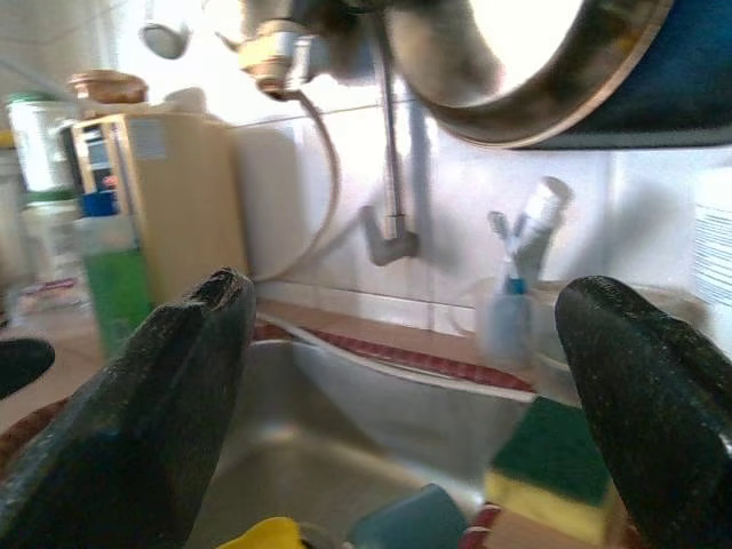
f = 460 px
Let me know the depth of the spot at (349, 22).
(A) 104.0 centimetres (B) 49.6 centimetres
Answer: (B)
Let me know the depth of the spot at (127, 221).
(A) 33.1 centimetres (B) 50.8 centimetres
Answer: (B)
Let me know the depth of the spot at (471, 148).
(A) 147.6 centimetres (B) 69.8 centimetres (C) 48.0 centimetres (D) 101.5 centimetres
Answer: (C)
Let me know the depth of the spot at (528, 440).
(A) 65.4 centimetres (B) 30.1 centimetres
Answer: (B)
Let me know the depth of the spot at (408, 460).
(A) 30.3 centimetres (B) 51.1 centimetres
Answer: (B)
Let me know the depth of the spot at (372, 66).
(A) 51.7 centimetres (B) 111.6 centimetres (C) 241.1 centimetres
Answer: (A)
